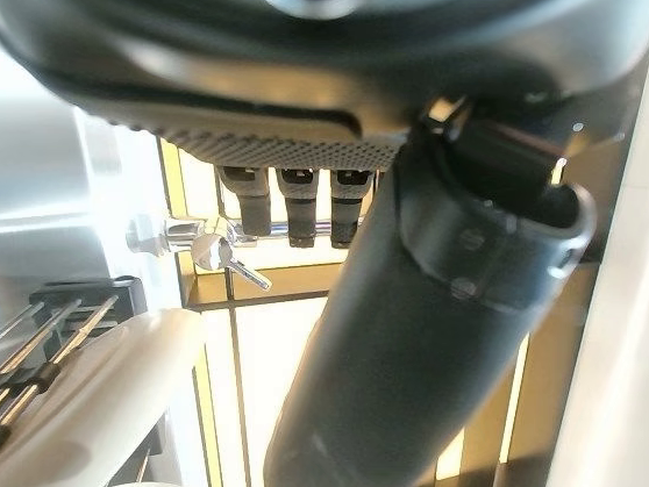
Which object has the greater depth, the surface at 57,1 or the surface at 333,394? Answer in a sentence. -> It would be the surface at 333,394.
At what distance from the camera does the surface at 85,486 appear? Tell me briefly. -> Somewhere near 13.2 cm.
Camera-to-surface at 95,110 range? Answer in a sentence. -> I'd say 5.9 cm.
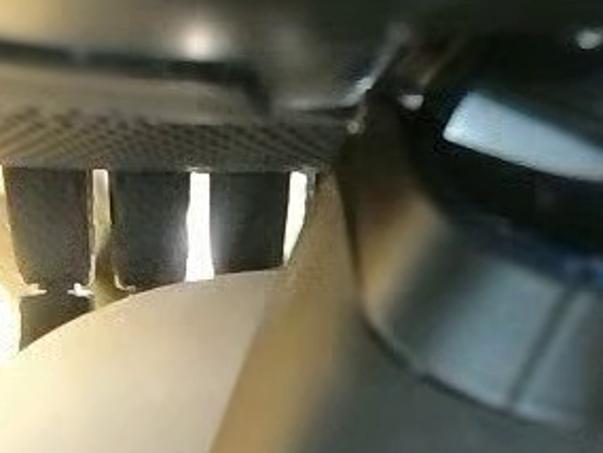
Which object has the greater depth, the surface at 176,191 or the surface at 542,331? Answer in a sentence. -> It would be the surface at 176,191.
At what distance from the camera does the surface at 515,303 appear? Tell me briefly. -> Somewhere near 5.2 cm.
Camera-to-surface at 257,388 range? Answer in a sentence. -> I'd say 6.4 cm.
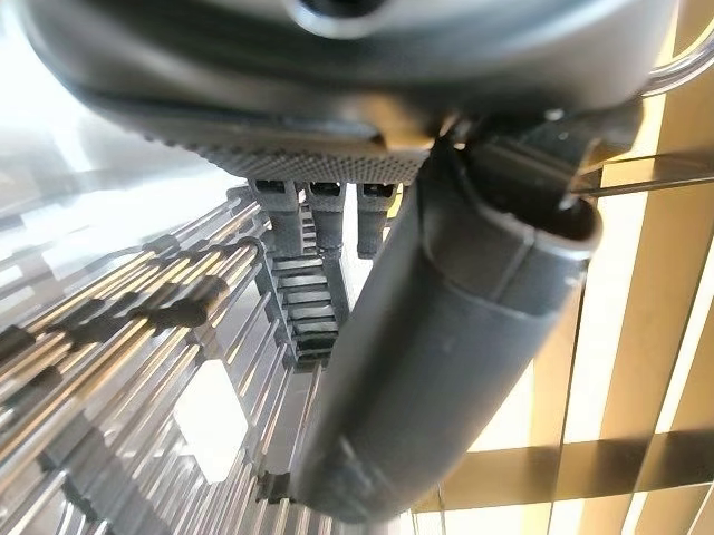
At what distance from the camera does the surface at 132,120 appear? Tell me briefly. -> Somewhere near 5.4 cm.
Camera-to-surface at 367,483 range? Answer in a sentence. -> I'd say 7.1 cm.
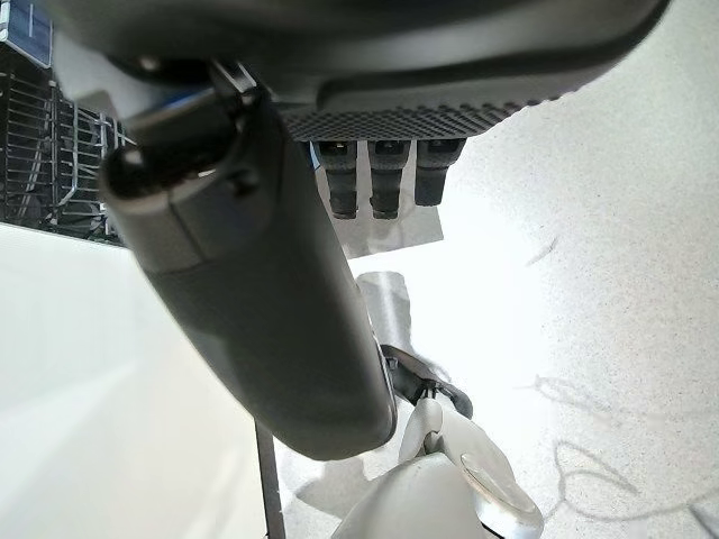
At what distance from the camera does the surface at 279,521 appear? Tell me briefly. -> Somewhere near 63.0 cm.
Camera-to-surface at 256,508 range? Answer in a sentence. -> I'd say 56.2 cm.
